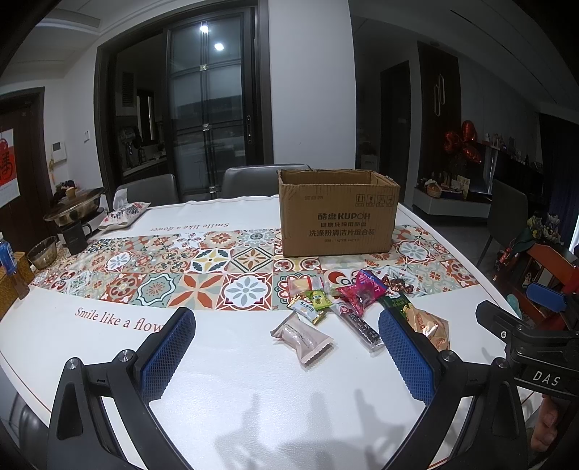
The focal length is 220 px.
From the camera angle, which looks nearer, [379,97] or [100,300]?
[100,300]

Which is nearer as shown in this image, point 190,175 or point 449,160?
point 190,175

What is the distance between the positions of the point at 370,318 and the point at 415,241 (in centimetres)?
30.3

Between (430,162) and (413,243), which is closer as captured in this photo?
(413,243)

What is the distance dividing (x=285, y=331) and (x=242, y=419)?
0.122 m

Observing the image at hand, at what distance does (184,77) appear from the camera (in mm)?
1197

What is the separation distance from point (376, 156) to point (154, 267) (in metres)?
3.719

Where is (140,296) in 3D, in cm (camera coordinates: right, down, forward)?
(-27.5, 9.5, 34.7)

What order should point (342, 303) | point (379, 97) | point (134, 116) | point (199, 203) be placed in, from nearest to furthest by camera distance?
1. point (342, 303)
2. point (199, 203)
3. point (134, 116)
4. point (379, 97)

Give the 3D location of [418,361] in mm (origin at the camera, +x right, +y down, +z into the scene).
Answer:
(49, 43, 64)

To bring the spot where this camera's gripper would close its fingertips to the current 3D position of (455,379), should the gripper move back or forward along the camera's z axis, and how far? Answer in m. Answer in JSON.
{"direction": "back", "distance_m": 0.082}

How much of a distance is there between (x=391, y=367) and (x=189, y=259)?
0.436 metres

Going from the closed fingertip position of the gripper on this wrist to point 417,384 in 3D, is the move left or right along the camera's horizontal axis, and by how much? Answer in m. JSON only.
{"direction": "right", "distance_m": 0.049}

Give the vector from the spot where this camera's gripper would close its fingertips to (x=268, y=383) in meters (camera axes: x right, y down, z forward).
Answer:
(-0.021, 0.124, 0.091)

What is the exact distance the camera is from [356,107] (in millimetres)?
1289

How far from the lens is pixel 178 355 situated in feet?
0.268

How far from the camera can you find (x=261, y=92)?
1234 mm

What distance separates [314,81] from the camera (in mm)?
1199

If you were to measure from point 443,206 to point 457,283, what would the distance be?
2257mm

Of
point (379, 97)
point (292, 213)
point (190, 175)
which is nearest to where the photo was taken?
point (292, 213)

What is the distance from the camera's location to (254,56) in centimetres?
115.2

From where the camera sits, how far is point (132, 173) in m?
1.838

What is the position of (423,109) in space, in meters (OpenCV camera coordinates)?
(1.556, -1.560, 1.830)

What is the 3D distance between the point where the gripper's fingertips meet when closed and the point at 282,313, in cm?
20.0

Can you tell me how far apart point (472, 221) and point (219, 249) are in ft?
10.363

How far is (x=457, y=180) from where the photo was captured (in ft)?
6.769

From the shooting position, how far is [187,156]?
153.5 cm
